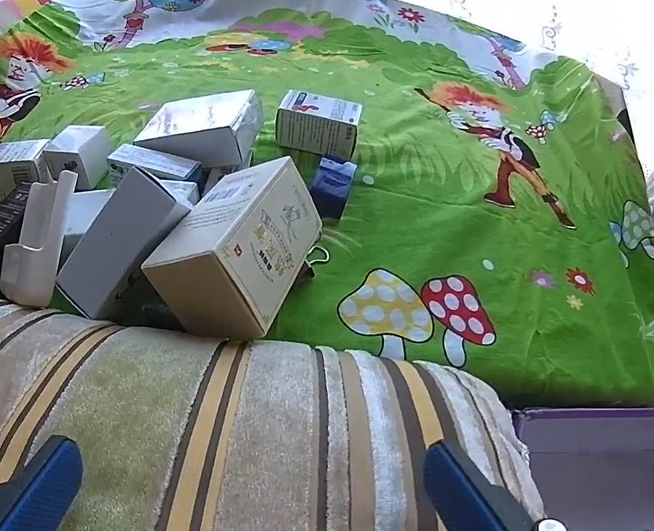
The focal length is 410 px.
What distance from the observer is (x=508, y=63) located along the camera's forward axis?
1.919ft

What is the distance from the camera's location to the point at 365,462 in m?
0.132

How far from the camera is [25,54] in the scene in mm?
396

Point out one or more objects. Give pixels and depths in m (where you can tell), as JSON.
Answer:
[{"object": "bright green cartoon-printed cloth", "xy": [425, 192], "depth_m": 0.355}, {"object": "open purple-edged box", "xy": [625, 492]}, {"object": "boxes", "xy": [151, 192], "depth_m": 0.201}, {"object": "striped plush cushion", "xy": [191, 492], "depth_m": 0.105}]

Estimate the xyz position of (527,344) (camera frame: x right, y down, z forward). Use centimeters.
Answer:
(15.0, 5.2, 27.4)

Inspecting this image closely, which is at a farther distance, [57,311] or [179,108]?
[179,108]

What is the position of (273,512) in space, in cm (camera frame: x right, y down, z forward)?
(-1.4, 7.3, 10.6)

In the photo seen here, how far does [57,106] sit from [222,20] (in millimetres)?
317

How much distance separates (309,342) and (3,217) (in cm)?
23.0

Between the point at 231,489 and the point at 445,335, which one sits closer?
the point at 231,489

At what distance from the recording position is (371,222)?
31.9 cm

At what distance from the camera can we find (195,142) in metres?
0.291

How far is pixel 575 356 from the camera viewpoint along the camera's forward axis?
0.910 ft

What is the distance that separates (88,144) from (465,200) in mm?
321

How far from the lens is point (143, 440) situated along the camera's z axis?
0.389ft

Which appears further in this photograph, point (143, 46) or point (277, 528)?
point (143, 46)

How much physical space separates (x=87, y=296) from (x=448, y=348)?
8.87 inches

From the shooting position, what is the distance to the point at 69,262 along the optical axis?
7.80 inches
